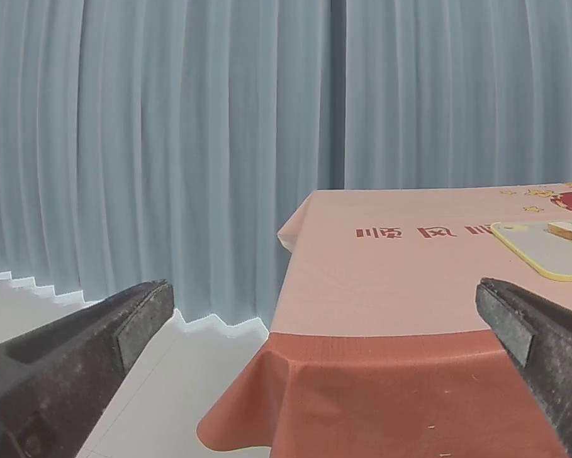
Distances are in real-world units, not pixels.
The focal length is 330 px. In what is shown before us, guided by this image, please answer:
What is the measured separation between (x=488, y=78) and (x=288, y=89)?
2.666ft

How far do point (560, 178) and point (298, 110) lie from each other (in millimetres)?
1183

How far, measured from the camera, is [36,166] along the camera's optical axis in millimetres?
1488

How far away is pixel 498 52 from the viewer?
1027 millimetres

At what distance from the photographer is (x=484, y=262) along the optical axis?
348 millimetres

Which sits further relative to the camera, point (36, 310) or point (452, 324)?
point (36, 310)

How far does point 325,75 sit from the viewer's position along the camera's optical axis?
113.4 centimetres

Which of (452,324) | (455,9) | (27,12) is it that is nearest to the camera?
(452,324)

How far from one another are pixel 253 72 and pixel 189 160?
1.507 feet

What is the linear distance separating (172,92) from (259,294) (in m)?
0.938

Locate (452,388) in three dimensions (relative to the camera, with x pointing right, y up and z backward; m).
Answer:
(0.113, -0.120, -0.218)

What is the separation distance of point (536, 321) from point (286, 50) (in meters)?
1.273

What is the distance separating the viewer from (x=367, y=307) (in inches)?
11.45

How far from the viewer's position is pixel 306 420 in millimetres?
228

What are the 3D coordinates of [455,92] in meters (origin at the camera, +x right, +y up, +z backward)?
(0.663, 0.501, -1.105)

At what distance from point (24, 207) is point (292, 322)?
1904 millimetres

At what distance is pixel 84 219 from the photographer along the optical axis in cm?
152.2

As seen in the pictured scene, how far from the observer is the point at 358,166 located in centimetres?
122.1

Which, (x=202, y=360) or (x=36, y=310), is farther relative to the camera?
(x=36, y=310)

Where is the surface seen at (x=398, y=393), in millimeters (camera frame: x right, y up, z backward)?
(74, -118, -223)

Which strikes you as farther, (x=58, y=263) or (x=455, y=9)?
(x=58, y=263)

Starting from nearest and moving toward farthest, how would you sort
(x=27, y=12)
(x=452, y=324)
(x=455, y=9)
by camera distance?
(x=452, y=324) < (x=455, y=9) < (x=27, y=12)

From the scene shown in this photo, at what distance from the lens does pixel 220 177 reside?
1340mm
